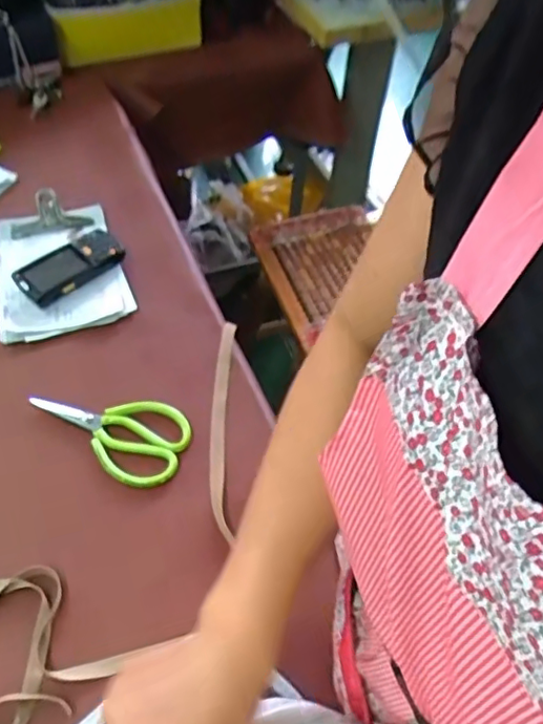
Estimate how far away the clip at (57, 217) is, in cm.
91.5
